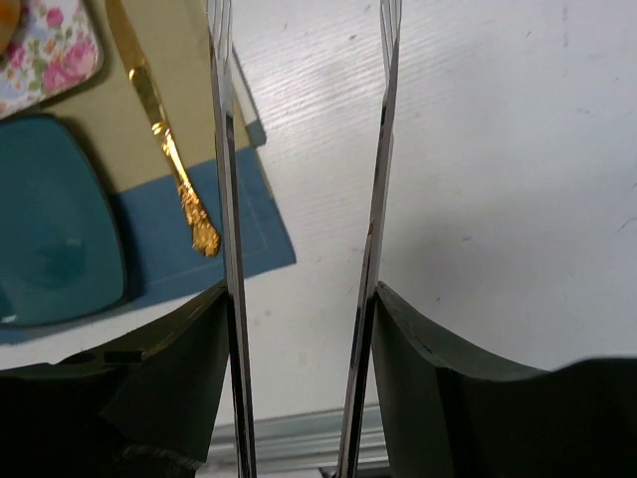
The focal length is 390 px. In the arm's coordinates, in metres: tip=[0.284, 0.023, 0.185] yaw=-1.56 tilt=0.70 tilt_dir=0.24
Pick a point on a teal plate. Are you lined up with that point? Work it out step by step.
Teal plate: pixel (63, 269)
Spot straight below the gripper: (352, 220)
Offset right in the picture ≈ -0.269 m
Offset up in the picture ≈ -0.053 m
Picture right, in the arm's axes = (cos(yaw), sin(yaw)) = (cos(-1.56), sin(-1.56)) = (0.011, -1.000)
Picture up, in the arm's axes = (-sin(yaw), cos(yaw)) = (1.000, 0.011)
Move = offset right * picture right + offset up * picture up = -0.269 * (0.011, -1.000) + (-0.053) * (1.000, 0.011) = (-0.056, 0.268) m
New position = tip + move = (0.284, 0.023) + (-0.056, 0.268) = (0.228, 0.291) m
Distance to move = sqrt((-0.056)^2 + 0.268^2) = 0.274 m
Lined up (within 0.02 m)? 0.274 >= 0.02, so no
